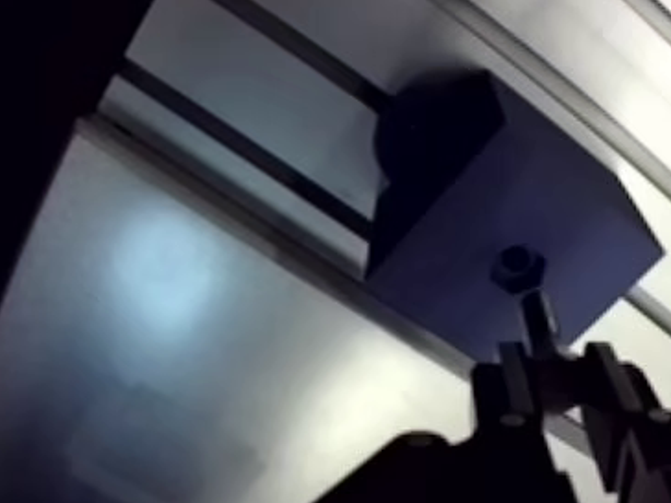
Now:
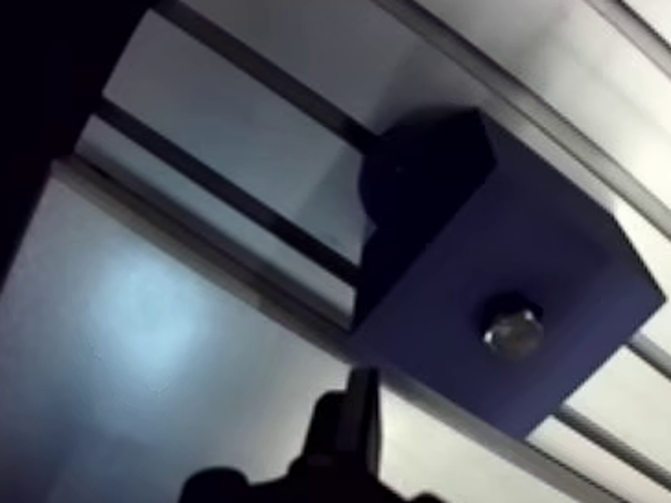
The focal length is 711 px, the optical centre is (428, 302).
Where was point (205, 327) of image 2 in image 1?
[221, 277]
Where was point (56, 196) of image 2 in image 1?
[80, 152]
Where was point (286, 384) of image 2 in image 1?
[299, 331]
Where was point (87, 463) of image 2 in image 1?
[105, 413]
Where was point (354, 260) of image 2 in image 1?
[368, 215]
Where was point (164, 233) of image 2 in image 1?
[184, 187]
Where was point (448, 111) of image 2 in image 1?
[459, 73]
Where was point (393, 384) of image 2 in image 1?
[401, 332]
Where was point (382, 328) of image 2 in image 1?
[393, 279]
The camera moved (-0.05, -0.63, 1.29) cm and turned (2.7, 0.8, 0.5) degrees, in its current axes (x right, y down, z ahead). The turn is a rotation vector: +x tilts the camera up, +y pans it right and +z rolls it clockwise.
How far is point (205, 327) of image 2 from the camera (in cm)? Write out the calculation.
In image 1: (221, 277)
Lens distortion: too large to triangulate
Depth by eye ≈ 29.2 cm
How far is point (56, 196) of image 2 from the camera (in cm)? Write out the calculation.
In image 1: (80, 152)
Lens distortion: too large to triangulate
Depth by eye ≈ 25.9 cm
